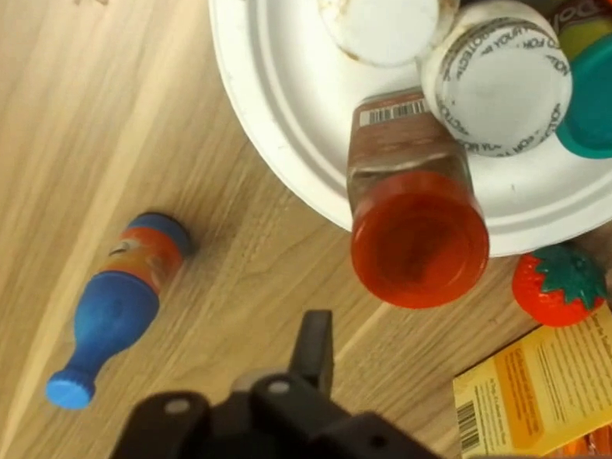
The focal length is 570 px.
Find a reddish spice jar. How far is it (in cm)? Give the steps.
Location: (419, 231)
Edges: (353, 212), (471, 187)
Size in the image = √((471 - 353)² + (212 - 187)²) = 121 px
Actual size ≈ 3.8 cm
Distance = focal length · actual size / size in the image = 570 · 3.8 / 121 = 17.9 cm
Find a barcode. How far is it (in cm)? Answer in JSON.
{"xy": [409, 108], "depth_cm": 22.7}
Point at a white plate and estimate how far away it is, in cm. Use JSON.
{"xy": [551, 193], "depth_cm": 27.8}
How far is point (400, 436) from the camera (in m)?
0.092
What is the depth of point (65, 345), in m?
0.361
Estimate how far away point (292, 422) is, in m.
0.103
